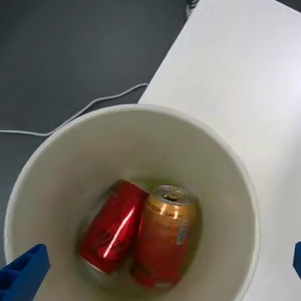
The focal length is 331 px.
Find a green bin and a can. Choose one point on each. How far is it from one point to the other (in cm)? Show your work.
Green bin: at (133, 232), depth ≈ 42.2 cm
Can: at (164, 235), depth ≈ 38.9 cm
Gap in the image plane ≈ 4.1 cm
Depth gap = 42.2 - 38.9 = 3.3 cm
Straight-line distance = √(gap in the image plane² + depth gap²) = √(4.1² + 3.3²) = 5.3 cm
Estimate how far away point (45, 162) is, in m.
0.29
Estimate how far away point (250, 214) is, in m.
0.29
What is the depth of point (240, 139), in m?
0.57
